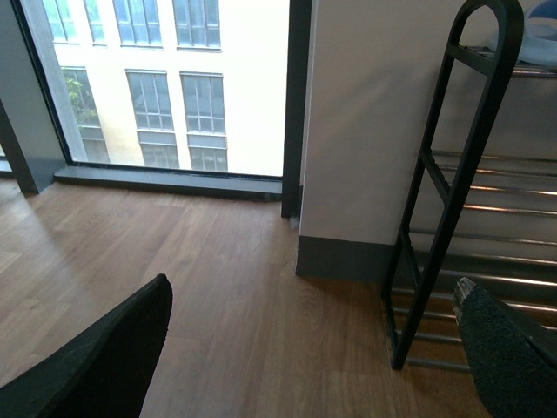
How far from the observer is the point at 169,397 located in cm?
58.5

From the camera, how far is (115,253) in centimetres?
89.5

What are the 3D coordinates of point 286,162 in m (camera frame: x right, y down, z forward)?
(0.025, -0.135, 0.943)

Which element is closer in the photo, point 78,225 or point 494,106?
point 494,106

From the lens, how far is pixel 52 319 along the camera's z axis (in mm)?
724

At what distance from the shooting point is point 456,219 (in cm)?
44.8

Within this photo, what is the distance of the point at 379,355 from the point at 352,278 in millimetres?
202

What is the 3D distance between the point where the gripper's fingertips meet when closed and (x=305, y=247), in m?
0.70

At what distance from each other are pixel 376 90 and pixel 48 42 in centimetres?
105.6

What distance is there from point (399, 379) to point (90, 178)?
112.9cm

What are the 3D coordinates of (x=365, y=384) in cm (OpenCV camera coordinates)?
(15.3, 30.1, 60.4)

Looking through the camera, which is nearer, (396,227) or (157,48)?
(396,227)

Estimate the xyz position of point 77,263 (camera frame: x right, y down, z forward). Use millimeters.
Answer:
(-501, 129, 865)

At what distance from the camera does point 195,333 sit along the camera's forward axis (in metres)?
0.69

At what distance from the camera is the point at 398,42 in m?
0.50

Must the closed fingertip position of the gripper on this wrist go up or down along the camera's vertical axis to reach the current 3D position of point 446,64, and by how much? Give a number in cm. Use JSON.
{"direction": "up", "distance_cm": 23.3}

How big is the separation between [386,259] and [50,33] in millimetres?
1167

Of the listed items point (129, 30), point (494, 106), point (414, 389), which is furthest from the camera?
point (129, 30)

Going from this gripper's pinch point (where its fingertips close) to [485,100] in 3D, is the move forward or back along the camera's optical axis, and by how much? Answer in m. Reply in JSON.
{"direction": "forward", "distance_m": 0.264}

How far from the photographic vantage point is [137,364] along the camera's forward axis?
0.08 m

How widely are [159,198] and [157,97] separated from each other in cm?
32.5

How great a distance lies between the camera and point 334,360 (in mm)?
644

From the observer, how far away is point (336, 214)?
0.72 m

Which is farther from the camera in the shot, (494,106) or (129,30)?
(129,30)

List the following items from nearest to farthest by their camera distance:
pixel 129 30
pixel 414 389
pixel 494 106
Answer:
1. pixel 494 106
2. pixel 414 389
3. pixel 129 30

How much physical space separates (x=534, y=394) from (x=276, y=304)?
2.316 ft

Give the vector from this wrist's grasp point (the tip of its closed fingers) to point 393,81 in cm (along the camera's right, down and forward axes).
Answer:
(17.1, -22.4, 43.3)
